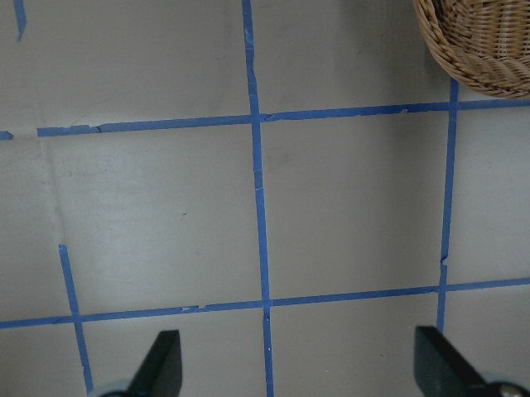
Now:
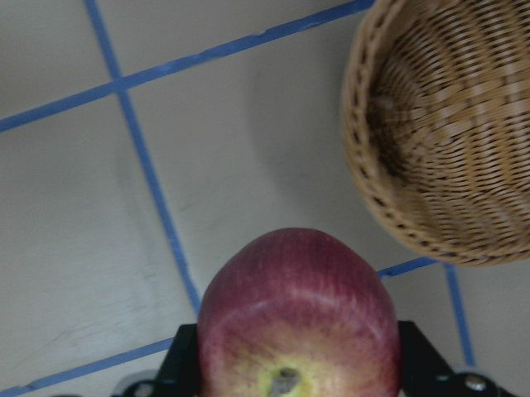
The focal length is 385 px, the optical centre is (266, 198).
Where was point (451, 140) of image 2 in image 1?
[483, 7]
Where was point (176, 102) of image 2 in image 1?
out of view
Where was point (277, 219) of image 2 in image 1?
[334, 37]
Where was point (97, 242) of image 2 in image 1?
[188, 16]
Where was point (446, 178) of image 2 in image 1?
[471, 36]
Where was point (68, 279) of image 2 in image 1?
[156, 41]
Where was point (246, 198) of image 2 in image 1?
[316, 12]
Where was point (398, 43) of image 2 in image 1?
out of view
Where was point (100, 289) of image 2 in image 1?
[179, 58]
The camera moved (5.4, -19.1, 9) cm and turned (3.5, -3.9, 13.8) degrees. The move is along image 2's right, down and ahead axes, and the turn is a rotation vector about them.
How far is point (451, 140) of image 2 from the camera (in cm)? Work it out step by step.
Same point in image 1: (483, 7)
Lens distortion: small
Corrected for the turn = (483, 7) rotated by (-3.5, 3.9, -13.8) degrees = (461, -20)
Shift in y = -20 - 140 = -160 px
Pixels from centre = -20 - 198 = -218 px
Depth = (focal length * move down - pixels from centre * move ahead) / shift = (385 * (-19.1) - (-218) * 9) / (-160) = (-7353.5 - (-1962)) / (-160) = -5391.5 / (-160) = 33.7 cm
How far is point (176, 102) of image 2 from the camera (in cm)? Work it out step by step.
Same point in image 1: out of view, so can't triangulate
Depth by eye: about 32.8 cm
